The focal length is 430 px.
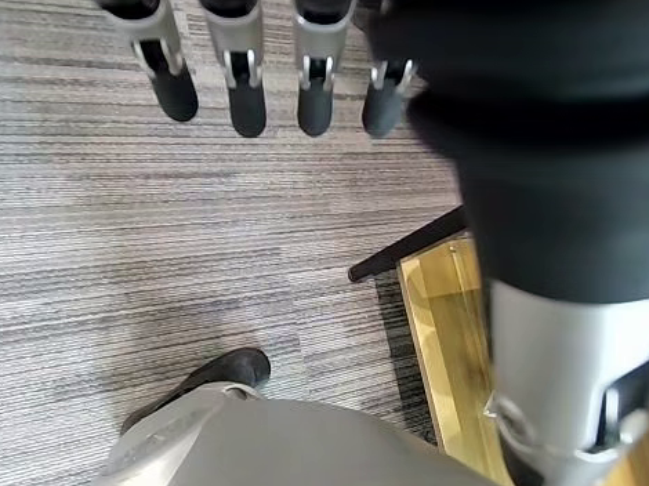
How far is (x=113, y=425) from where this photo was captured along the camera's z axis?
47.1 cm

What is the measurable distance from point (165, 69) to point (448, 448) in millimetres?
538

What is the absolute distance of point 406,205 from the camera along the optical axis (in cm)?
73.9

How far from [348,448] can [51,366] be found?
0.470 metres

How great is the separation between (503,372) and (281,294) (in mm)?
533

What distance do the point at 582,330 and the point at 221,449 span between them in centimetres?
13.6

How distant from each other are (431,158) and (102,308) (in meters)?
0.584

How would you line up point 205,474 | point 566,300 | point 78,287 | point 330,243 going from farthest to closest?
point 330,243
point 78,287
point 205,474
point 566,300

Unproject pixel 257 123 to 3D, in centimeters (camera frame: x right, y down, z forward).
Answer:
(-2.6, -4.6, 17.1)

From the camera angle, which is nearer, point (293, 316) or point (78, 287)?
point (78, 287)

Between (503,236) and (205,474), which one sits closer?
(503,236)

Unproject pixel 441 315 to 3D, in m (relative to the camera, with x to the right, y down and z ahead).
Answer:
(0.157, 0.100, 0.587)

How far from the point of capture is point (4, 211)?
0.492m

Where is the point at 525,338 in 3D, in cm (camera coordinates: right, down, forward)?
(3.2, 1.5, 7.0)

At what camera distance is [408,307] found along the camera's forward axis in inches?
22.79

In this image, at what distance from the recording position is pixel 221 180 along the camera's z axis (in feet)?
2.017

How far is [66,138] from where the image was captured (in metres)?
0.546

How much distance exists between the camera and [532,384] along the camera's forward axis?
73mm

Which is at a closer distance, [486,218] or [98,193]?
[486,218]

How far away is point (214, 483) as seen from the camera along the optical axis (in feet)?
0.441

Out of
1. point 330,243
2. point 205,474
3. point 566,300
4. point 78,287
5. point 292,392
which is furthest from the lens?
point 330,243

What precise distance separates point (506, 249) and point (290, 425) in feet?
0.389

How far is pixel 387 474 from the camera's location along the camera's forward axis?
10.9 centimetres
